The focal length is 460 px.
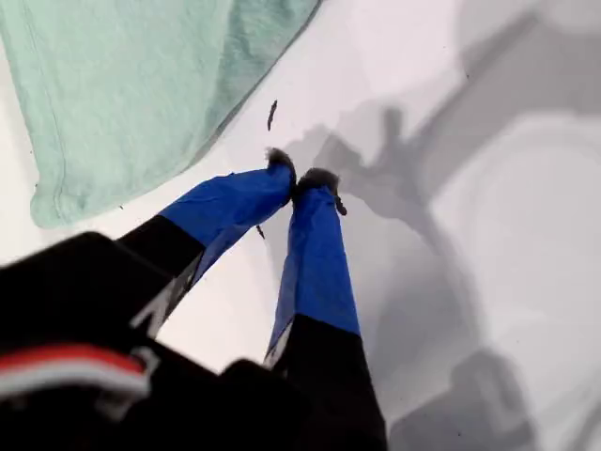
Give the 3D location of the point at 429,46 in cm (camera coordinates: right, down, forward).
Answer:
(4.0, -5.4, 14.1)

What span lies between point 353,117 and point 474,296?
0.073 meters

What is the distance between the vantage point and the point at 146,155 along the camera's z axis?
0.207 meters

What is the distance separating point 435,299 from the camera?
0.532 ft

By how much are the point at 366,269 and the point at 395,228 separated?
0.020 meters

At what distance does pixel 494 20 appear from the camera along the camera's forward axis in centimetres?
13.0

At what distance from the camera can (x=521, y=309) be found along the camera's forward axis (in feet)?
0.486

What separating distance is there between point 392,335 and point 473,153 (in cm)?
7.4

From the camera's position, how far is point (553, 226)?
0.137 meters

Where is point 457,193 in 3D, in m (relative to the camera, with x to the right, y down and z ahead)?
(0.051, -0.010, 0.148)

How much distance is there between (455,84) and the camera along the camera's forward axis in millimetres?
140

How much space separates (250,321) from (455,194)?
110 millimetres

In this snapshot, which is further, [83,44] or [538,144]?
[83,44]

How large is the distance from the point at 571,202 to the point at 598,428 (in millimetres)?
74

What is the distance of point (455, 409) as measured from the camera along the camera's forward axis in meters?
0.169

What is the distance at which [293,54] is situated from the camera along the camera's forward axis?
16.4 cm

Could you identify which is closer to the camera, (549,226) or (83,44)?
(549,226)

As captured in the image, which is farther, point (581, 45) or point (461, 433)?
point (461, 433)

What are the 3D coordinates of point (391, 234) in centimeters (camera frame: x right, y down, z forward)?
(3.3, 0.3, 16.4)

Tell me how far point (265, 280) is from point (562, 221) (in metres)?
0.115

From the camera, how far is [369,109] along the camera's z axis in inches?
6.11
